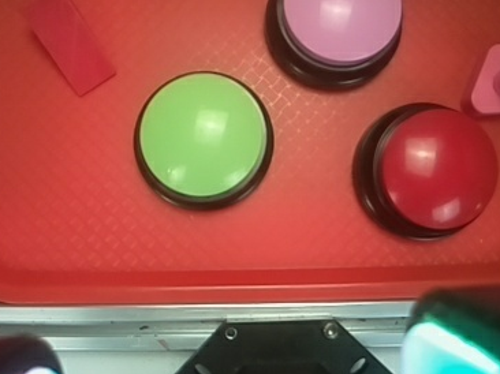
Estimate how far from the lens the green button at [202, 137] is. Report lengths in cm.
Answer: The green button at [202, 137] sits about 25.1 centimeters away.
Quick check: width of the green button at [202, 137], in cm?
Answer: Looks like 7.1 centimeters.
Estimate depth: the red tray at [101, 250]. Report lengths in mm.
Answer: Close to 284 millimeters.
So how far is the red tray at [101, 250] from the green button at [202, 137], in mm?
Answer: approx 100 millimeters
